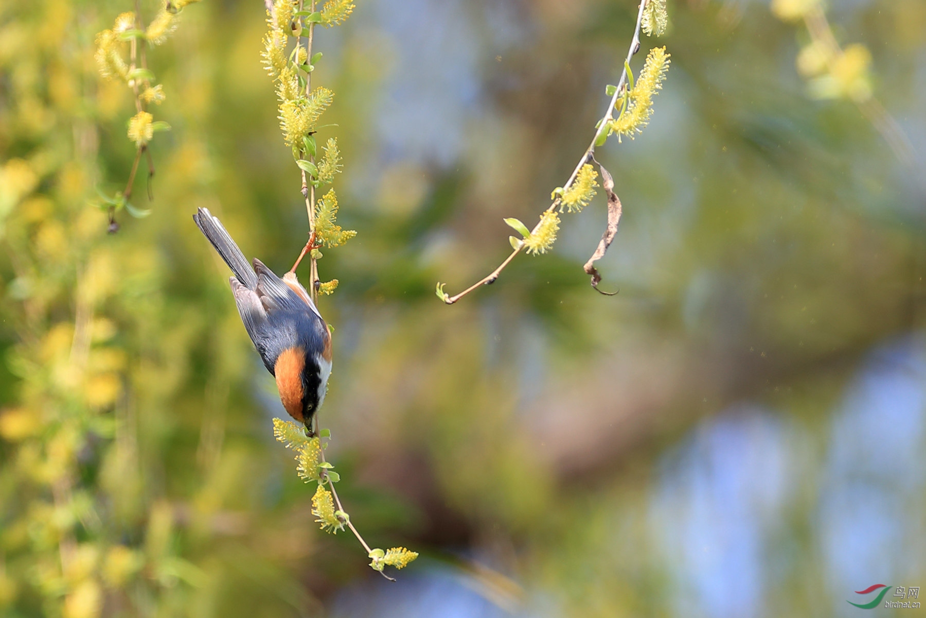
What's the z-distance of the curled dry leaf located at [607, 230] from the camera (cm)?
43.9 centimetres.
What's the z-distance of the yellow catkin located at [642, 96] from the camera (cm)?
43.7 centimetres.
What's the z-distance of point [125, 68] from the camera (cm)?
50.0 centimetres.
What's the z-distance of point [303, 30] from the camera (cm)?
46.4 centimetres.
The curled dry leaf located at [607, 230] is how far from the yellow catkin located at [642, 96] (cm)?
5.4 centimetres.
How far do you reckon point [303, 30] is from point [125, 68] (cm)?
9.2 centimetres.
